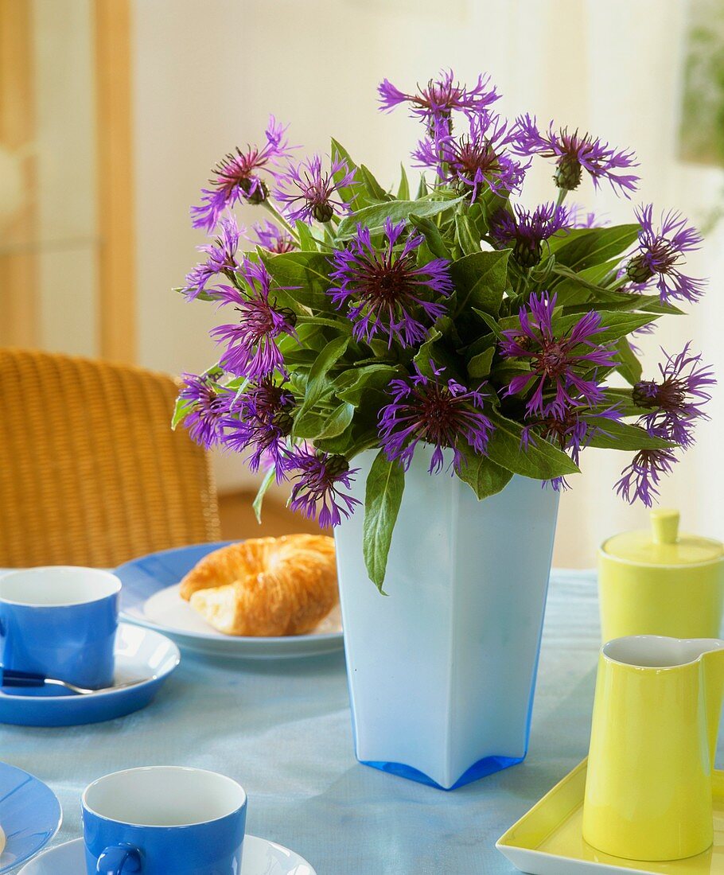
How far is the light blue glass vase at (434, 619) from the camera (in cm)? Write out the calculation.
Endpoints: (427, 450), (386, 772)
True span ≈ 18.0 cm
Apparent span = √((427 − 386)² + (772 − 450)²) = 325 px
Focal length ≈ 2450 px
Depth = focal length × true span / apparent span = 2450 × 18.0 / 325 = 135.7 cm
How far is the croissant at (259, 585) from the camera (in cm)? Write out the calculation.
Endpoints: (179, 594), (337, 582)
True span ≈ 10.2 cm
Apparent span = √((337 − 179)² + (594 − 582)²) = 158 px
Depth = focal length × true span / apparent span = 2450 × 10.2 / 158 = 158.2 cm
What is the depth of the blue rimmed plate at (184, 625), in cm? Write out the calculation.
Endpoints: (120, 608), (339, 608)
True span ≈ 14.3 cm
Apparent span = 339 − 120 = 219 px
Depth = focal length × true span / apparent span = 2450 × 14.3 / 219 = 160.0 cm
